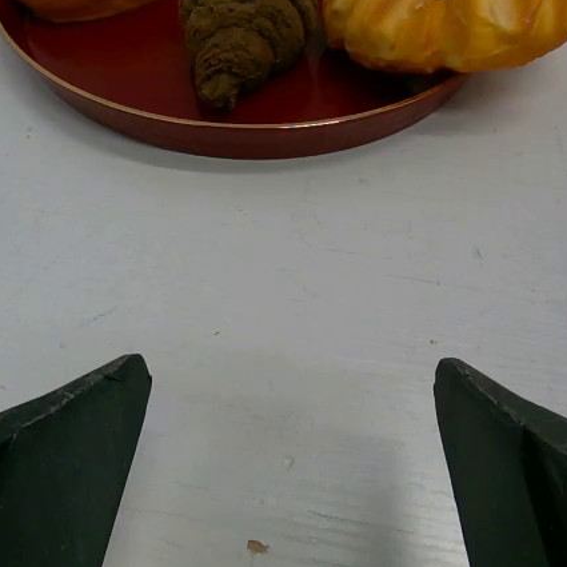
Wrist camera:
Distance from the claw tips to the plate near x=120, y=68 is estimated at 23 centimeters.
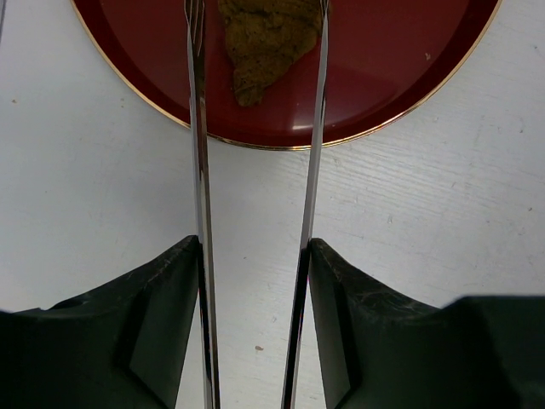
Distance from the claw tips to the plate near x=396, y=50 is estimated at 19 centimeters.
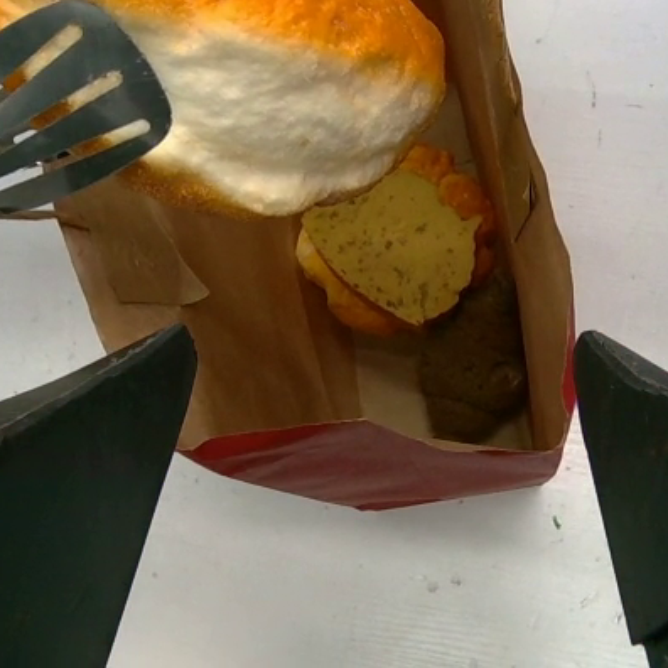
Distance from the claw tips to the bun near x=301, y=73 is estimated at 8 centimeters.
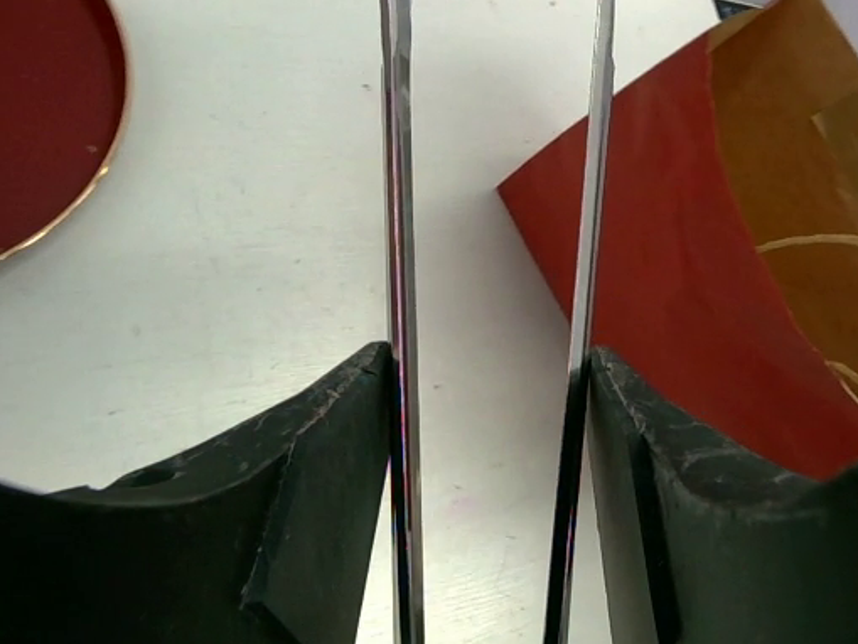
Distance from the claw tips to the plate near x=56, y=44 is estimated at 45 centimeters.
